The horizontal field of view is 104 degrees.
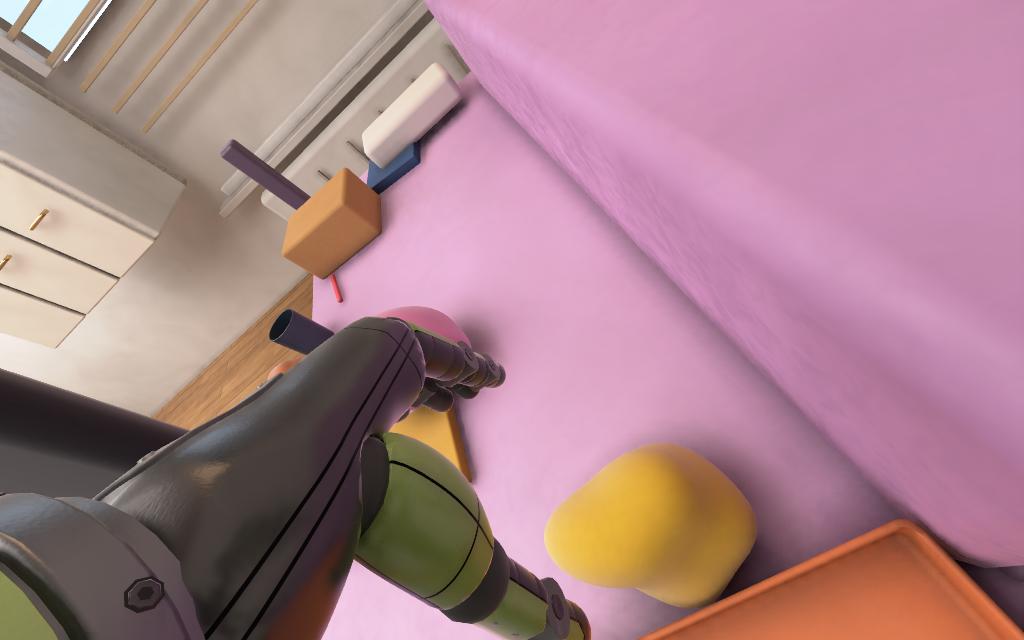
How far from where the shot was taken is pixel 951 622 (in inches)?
10.09

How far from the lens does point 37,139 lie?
1.754m

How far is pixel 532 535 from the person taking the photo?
0.435 metres

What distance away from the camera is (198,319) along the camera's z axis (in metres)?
3.191

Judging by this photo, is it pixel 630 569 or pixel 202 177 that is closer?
pixel 630 569

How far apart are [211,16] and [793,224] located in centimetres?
295.6

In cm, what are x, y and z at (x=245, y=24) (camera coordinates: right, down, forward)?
(-141.8, -157.2, 214.3)

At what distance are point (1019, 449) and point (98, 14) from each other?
3178 mm

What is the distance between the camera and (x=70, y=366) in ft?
10.218

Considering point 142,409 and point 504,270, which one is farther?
point 142,409

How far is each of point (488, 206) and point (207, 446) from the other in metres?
0.751

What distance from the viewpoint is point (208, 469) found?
0.066m

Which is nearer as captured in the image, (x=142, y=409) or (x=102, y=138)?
(x=102, y=138)

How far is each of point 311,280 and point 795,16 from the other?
3.362 m

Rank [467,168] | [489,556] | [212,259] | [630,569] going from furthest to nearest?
[212,259], [467,168], [630,569], [489,556]

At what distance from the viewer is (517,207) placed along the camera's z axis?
0.728 metres

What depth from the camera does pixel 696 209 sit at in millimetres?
250

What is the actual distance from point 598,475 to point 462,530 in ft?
0.860

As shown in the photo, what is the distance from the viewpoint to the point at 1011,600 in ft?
0.823

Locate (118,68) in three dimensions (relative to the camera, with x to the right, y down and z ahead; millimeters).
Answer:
(-2054, -1313, 2101)

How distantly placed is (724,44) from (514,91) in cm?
38.4

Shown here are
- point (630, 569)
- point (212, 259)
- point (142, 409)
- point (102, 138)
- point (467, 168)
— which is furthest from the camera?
point (142, 409)

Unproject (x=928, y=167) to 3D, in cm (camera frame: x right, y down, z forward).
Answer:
(17.6, -6.4, 17.0)
